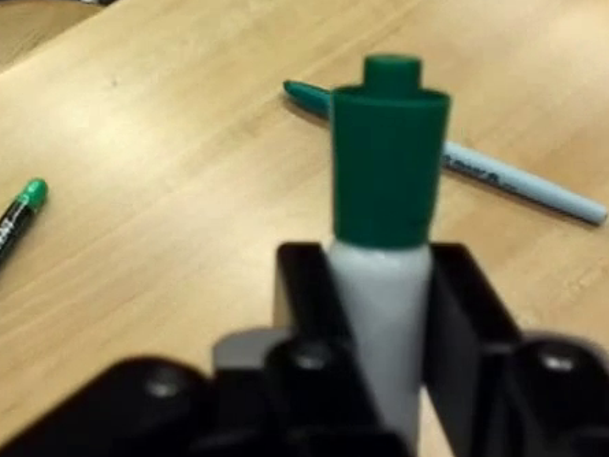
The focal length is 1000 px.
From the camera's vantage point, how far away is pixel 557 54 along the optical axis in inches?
18.96

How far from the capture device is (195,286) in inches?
15.91

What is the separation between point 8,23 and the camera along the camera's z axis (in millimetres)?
873

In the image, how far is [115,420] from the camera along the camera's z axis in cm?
10.9

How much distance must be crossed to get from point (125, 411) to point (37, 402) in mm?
278

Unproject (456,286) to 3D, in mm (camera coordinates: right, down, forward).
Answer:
(23, 9, 156)

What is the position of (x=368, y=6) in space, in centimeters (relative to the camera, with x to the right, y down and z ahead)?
(3.0, -10.7, 48.5)

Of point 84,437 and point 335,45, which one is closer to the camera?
point 84,437

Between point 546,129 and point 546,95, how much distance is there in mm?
19

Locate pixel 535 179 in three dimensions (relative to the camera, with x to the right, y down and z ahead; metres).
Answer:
(0.096, -0.021, 0.432)

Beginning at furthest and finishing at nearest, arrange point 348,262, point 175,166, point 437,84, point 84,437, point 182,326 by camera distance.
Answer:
point 437,84
point 175,166
point 182,326
point 348,262
point 84,437

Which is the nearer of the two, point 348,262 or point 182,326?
point 348,262

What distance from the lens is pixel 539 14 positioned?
49.2 centimetres

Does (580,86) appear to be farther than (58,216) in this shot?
Yes

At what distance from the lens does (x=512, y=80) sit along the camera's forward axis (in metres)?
0.47

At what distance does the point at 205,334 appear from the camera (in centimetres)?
39.4

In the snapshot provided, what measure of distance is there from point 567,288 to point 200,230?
15.1 centimetres

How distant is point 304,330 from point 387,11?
36.8 cm

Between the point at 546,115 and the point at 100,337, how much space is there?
0.731 ft

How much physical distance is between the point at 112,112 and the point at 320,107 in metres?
0.09

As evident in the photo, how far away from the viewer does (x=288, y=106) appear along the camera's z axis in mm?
451

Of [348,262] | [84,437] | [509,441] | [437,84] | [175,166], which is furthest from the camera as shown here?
[437,84]

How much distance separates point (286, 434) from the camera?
105mm
